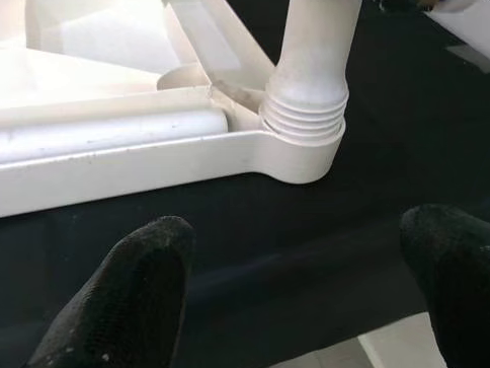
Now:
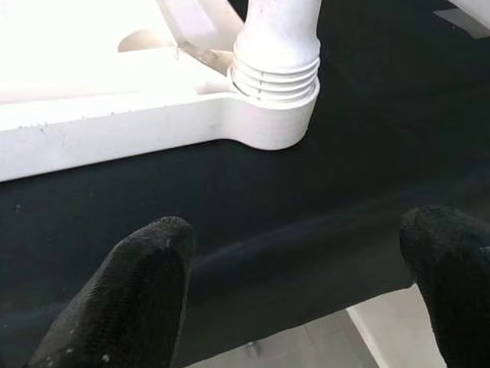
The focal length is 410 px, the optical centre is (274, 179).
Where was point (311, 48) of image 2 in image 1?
[339, 89]
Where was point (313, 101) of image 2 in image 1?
[339, 140]
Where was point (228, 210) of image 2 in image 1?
[258, 239]
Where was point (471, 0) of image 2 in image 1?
[480, 37]
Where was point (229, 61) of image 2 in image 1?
[260, 99]
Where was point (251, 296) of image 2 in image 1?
[279, 321]
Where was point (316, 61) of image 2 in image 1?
[343, 102]
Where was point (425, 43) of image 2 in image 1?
[438, 78]
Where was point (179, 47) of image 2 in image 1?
[213, 85]
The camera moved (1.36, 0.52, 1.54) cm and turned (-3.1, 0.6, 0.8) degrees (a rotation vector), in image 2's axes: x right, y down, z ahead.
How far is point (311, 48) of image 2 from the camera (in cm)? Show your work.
Same point in image 1: (339, 89)
Lens distortion: small
With the camera's turn undone = (339, 89) rotated by (3.1, -0.6, -0.8) degrees = (334, 65)
Shift in x = 334 - 311 = 23 px
Pixels from centre = 334 - 274 = 60 px
Depth = (focal length · move right - pixels from centre · move ahead) / shift = (410 · 1.36 - 60 · 1.54) / 23 = (557.6 - 92.4) / 23 = 465.2 / 23 = 20.2 cm
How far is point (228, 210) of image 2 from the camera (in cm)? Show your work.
Same point in image 1: (258, 239)
Lens distortion: small
With the camera's turn undone = (258, 239) rotated by (3.1, -0.6, -0.8) degrees = (254, 217)
Shift in x = 254 - 228 = 26 px
Pixels from centre = 254 - 274 = -20 px
Depth = (focal length · move right - pixels from centre · move ahead) / shift = (410 · 1.36 - (-20) · 1.54) / 26 = (557.6 - (-30.8)) / 26 = 588.4 / 26 = 22.6 cm
